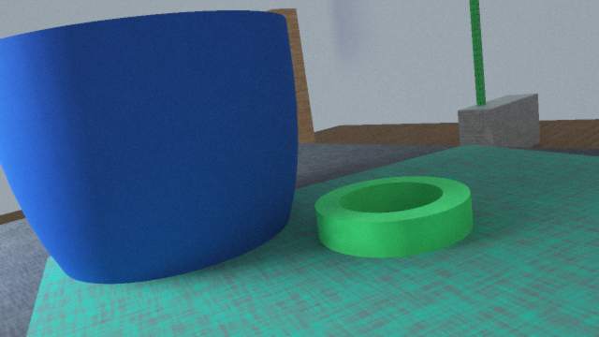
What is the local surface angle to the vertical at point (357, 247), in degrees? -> 0
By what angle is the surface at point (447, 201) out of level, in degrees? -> 0
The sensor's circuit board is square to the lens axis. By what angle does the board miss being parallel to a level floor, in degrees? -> 79
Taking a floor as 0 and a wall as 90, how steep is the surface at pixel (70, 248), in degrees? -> 76
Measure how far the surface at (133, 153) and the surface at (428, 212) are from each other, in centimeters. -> 18.6
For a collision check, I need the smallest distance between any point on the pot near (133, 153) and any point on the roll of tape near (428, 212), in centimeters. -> 2.5
